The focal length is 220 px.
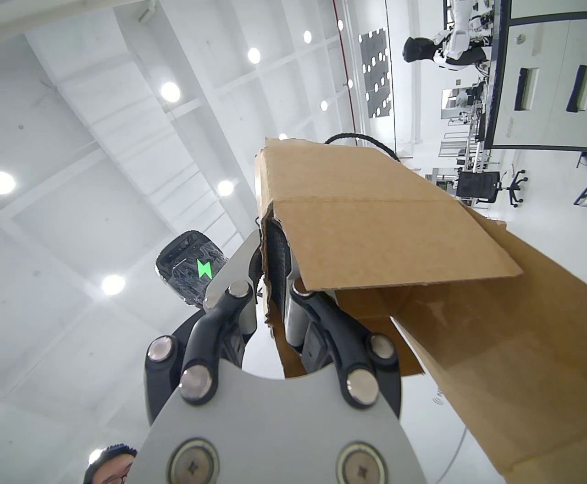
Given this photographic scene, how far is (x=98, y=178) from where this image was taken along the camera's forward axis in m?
2.868

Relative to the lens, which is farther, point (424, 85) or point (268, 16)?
point (424, 85)

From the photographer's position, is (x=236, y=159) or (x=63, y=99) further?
(x=236, y=159)

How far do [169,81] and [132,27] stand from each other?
36.63 inches

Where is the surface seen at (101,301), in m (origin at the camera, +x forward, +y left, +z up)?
(3.113, 2.597, -0.918)

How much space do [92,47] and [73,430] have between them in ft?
18.041

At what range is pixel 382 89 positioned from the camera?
641.3 centimetres

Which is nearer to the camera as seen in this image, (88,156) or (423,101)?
(88,156)

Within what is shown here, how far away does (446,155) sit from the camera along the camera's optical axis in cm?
661.7

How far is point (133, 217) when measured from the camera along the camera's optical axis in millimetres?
3196

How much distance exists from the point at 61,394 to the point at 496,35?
5451mm

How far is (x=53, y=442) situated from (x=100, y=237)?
3.333m

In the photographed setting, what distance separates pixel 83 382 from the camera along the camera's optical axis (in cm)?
318.6

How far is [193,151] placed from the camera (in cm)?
371.5

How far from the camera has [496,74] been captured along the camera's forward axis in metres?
0.560

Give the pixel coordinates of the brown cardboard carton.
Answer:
(389, 228)

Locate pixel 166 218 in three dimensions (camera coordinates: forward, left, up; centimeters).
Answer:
(326.2, 172.4, 26.7)

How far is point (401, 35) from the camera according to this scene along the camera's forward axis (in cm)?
538.0
